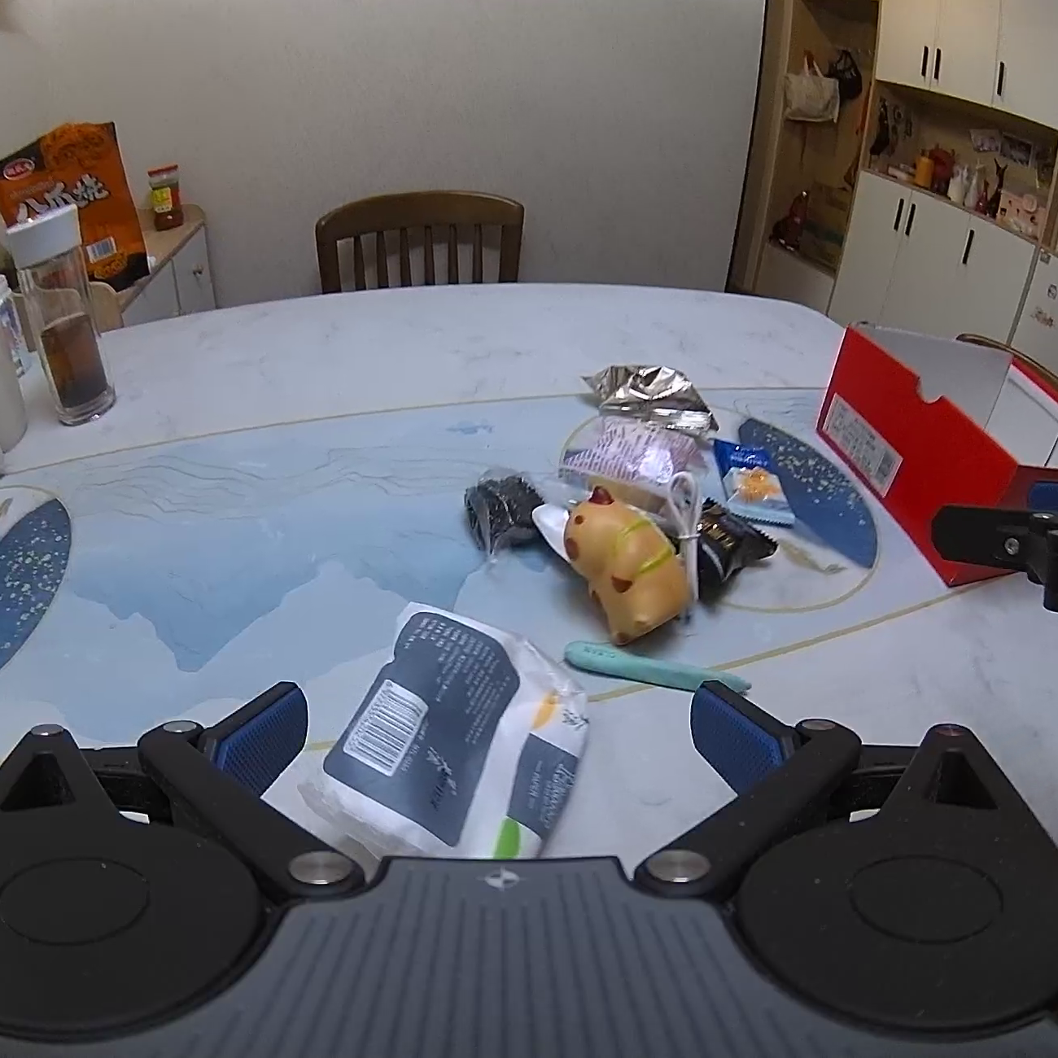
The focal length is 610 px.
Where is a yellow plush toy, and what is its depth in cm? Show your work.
Location: (630, 567)
Opposite edges: (591, 496), (659, 625)
Apparent span = √((659 − 591)² + (625 − 496)²) = 146 px
Real span ≈ 7.3 cm
Depth = focal length × real span ÷ apparent span = 610 × 7.3 ÷ 146 = 30.5 cm
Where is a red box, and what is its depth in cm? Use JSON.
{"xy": [933, 420], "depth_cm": 35.3}
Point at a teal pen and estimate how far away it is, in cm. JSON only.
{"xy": [603, 659], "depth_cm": 29.3}
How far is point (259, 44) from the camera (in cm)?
83.8
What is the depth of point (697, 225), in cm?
134.1
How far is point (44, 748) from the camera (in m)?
0.075
